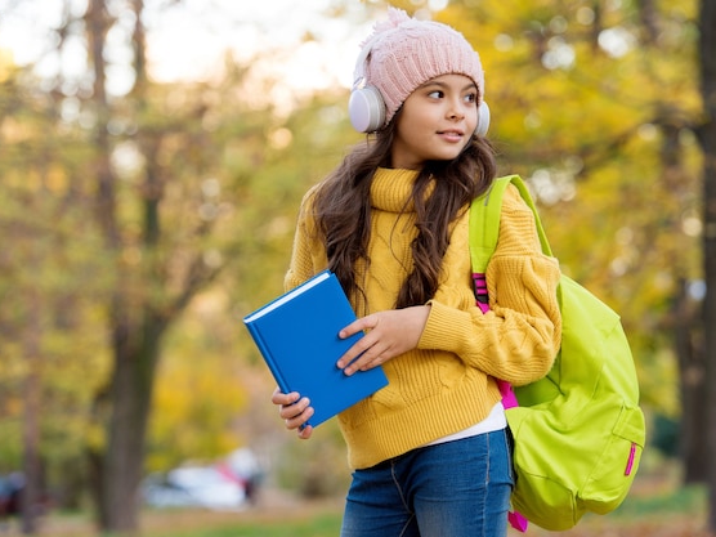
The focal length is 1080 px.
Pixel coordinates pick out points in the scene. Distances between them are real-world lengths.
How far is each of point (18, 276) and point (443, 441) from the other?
997 centimetres

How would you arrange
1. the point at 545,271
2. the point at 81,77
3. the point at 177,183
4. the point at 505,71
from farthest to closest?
1. the point at 177,183
2. the point at 81,77
3. the point at 505,71
4. the point at 545,271

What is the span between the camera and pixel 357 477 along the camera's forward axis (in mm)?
2738

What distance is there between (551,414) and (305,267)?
0.76m

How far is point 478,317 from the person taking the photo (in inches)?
101

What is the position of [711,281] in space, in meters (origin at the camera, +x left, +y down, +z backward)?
(-2.87, 0.10, -8.76)

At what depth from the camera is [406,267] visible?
8.69 ft

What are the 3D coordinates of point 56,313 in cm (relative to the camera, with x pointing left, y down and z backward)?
(420, 63, -1507)

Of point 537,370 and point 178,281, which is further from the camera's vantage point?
point 178,281

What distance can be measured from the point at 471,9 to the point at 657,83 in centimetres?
328

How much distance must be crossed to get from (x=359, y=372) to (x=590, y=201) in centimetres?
846

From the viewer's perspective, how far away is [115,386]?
54.1ft

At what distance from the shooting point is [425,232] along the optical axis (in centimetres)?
260

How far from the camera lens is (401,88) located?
2743 mm

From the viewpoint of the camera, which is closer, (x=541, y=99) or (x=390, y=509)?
(x=390, y=509)

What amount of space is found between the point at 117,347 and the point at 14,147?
7.40 metres

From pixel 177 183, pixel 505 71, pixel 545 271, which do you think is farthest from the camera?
pixel 177 183

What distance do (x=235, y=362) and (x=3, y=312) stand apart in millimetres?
15092

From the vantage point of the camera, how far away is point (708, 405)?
887 centimetres

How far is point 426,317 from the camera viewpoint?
2.52m

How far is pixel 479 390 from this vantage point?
2.58 metres

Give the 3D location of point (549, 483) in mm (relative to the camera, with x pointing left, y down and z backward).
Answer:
(-468, 526, -2645)

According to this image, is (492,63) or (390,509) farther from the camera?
(492,63)
